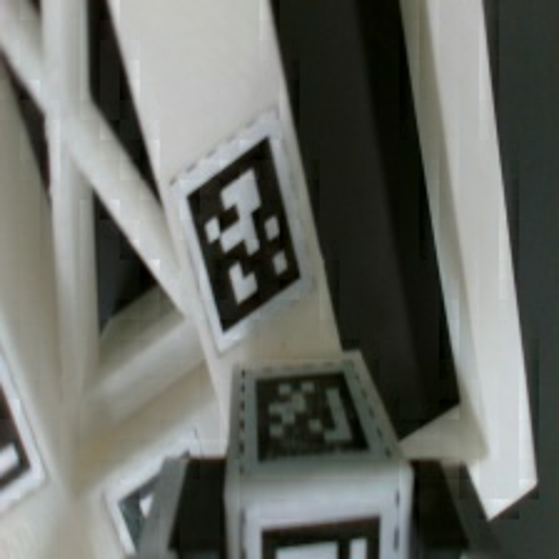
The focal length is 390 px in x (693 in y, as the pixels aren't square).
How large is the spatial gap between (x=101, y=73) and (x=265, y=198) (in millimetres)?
121

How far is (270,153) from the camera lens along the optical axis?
8.8 centimetres

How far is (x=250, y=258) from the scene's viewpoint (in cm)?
9.1

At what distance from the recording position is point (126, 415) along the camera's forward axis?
10.7cm

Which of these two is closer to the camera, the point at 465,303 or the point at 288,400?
the point at 288,400

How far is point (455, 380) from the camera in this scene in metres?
0.209

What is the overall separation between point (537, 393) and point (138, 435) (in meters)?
0.208

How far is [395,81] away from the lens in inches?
7.16

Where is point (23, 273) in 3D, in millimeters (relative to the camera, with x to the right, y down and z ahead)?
(-66, 0, 100)

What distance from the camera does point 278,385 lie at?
0.254 ft

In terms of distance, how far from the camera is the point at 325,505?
0.063 meters

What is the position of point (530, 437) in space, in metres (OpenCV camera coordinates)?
(0.114, 0.042, 0.183)

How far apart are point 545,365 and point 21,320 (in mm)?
236

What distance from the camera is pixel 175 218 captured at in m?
0.089

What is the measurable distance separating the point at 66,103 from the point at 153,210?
0.077ft

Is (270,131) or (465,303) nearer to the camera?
(270,131)

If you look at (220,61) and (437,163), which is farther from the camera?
(437,163)

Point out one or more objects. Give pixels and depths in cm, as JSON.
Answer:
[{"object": "chair", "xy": [243, 230], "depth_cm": 9.0}]
